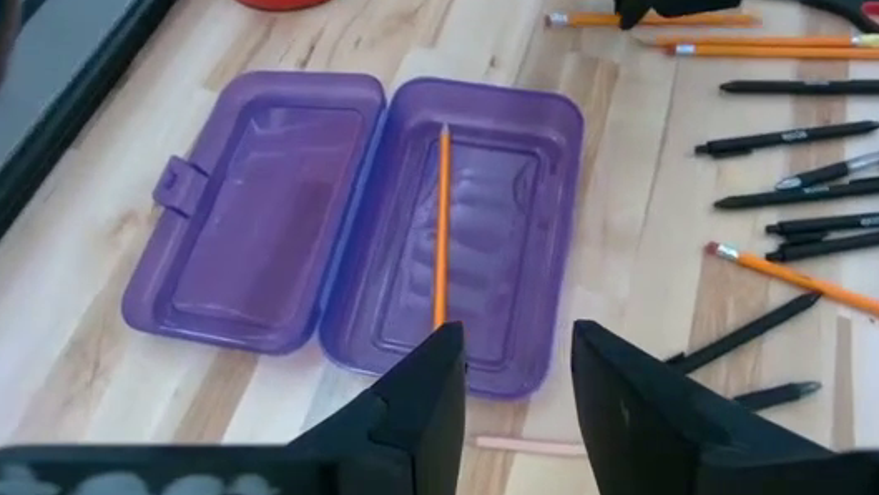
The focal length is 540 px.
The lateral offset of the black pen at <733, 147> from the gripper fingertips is 18.2 cm right.
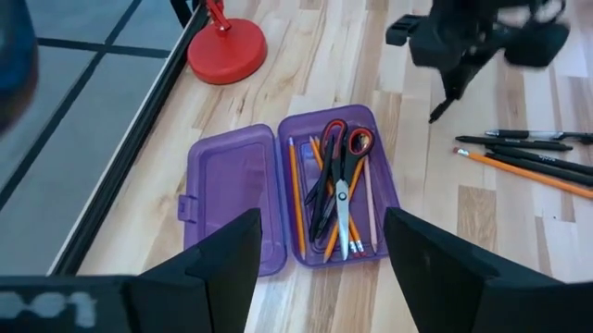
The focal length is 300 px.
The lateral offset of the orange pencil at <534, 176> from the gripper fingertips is 29.7 cm right.
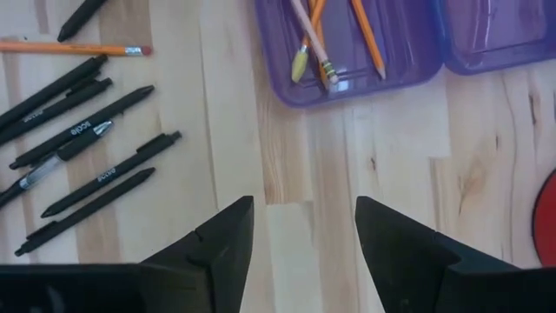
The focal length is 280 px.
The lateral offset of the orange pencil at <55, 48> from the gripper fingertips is 20.9 cm left.
